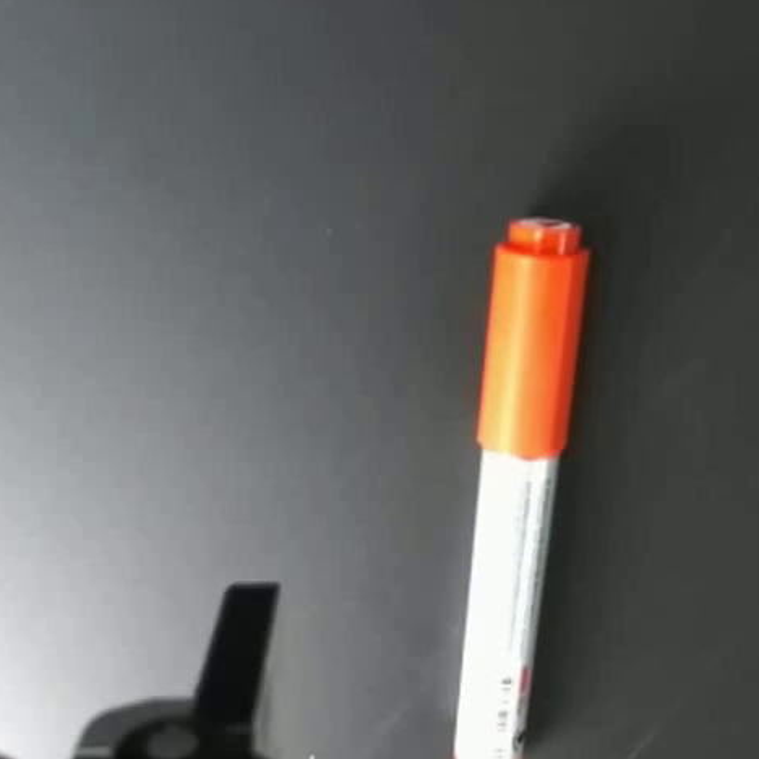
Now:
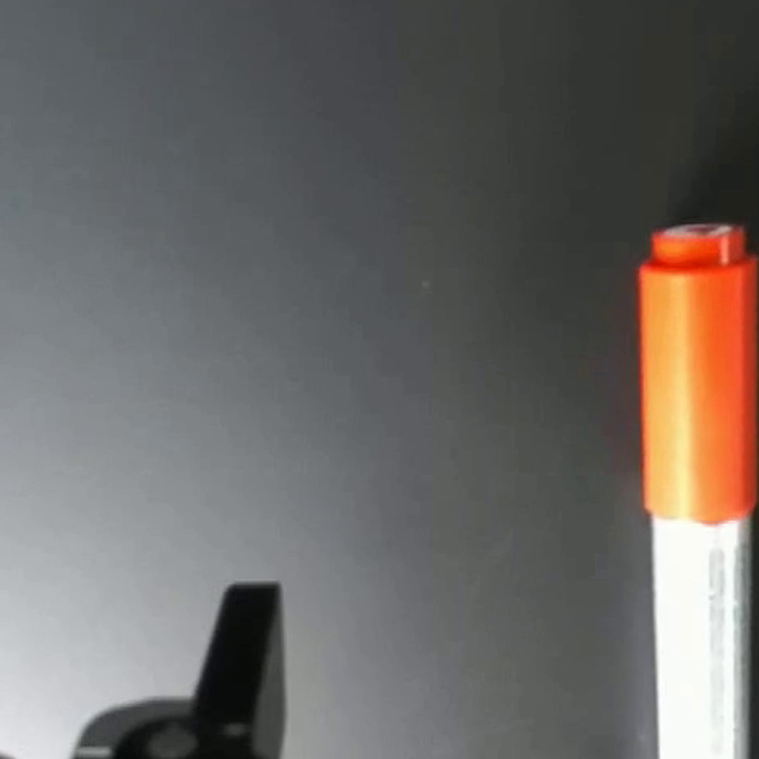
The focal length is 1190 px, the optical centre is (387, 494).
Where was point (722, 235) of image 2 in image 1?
[562, 230]
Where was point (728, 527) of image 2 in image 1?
[539, 464]
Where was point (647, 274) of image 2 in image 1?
[501, 253]
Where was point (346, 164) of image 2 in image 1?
[272, 124]
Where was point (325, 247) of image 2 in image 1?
[247, 189]
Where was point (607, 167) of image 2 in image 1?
[482, 161]
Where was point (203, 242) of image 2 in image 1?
[148, 169]
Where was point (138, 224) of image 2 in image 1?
[96, 146]
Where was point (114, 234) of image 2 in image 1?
[75, 150]
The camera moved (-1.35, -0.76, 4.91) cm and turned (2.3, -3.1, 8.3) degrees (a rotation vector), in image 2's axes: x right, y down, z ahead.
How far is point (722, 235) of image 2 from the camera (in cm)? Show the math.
In image 1: (562, 230)
Lens distortion: small
Without the rotation = (562, 230) rotated by (-2.3, 3.1, -8.3) degrees = (590, 250)
Parallax in x = 590 - 722 = -132 px
Pixels from centre = 590 - 387 = 203 px
Depth = (focal length * move right - pixels from centre * move ahead) / parallax = (1190 * (-1.35) - 203 * 4.91) / (-132) = (-1606.5 - 996.73) / (-132) = -2603.23 / (-132) = 19.7 cm
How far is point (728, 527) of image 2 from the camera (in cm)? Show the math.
In image 1: (539, 464)
Lens distortion: small
Without the rotation = (539, 464) rotated by (-2.3, 3.1, -8.3) degrees = (602, 485)
Parallax in x = 602 - 728 = -126 px
Pixels from centre = 602 - 387 = 215 px
Depth = (focal length * move right - pixels from centre * move ahead) / parallax = (1190 * (-1.35) - 215 * 4.91) / (-126) = (-1606.5 - 1055.65) / (-126) = -2662.15 / (-126) = 21.1 cm
